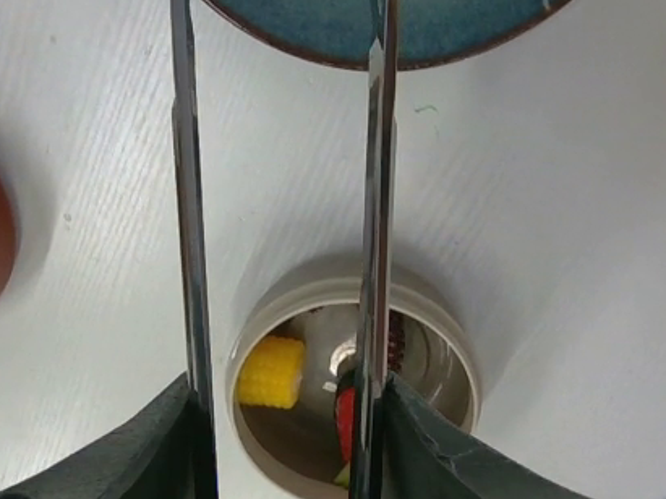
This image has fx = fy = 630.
Operator: How far does the camera sit from pixel column 341, row 20? [centimeters] Leave out the unit.
Robot: 25.7
Operator: What's the camera's distance to pixel column 545, row 378? [centimeters] Leave out the unit.
Robot: 32.3
Operator: Who is nearer to the camera, pixel column 154, row 238 or pixel column 477, row 480?
Robot: pixel column 477, row 480
Operator: How much is the distance from pixel column 477, row 480 to pixel column 154, row 238? [centimeters] Leave out the unit.
Robot: 25.3
Operator: Estimate the distance between the camera and pixel column 417, row 159. [centimeters] Leave out the unit.
Robot: 29.2
